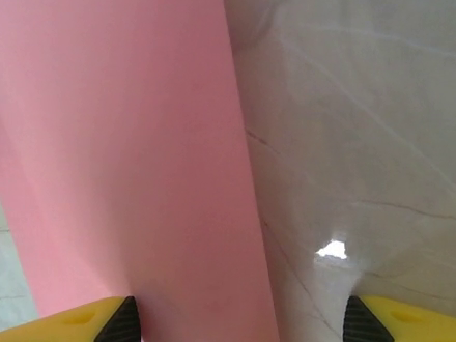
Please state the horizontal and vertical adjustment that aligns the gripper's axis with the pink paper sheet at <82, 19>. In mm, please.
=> 38 mm left, then 61 mm up
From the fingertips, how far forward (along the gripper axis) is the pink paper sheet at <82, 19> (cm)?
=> 3.3 cm
